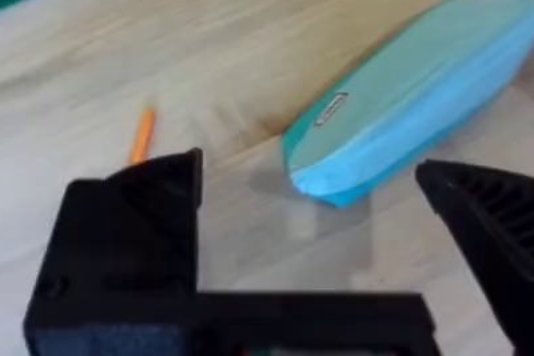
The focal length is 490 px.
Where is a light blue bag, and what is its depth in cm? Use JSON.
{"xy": [442, 68], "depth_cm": 32.5}
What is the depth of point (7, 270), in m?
0.38
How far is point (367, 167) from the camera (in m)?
0.36
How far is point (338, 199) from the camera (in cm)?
39.1
